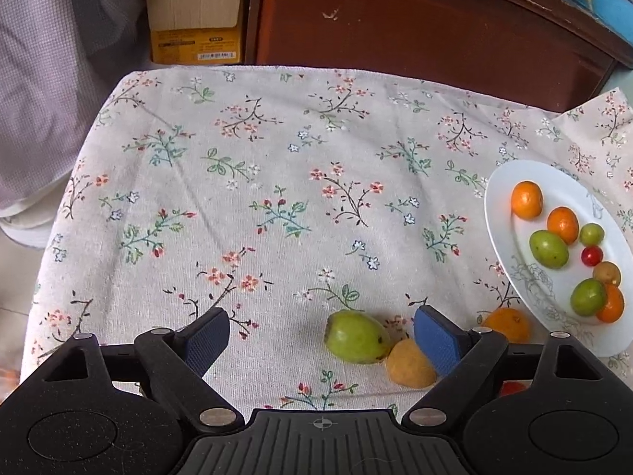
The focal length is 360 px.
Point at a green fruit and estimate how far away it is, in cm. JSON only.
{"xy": [356, 337], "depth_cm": 17.6}
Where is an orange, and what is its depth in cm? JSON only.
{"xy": [527, 200], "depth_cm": 26.1}
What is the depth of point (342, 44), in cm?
31.9
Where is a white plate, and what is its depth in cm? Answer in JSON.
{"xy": [545, 289], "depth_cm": 23.9}
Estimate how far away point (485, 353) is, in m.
0.087
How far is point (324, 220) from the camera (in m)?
0.243
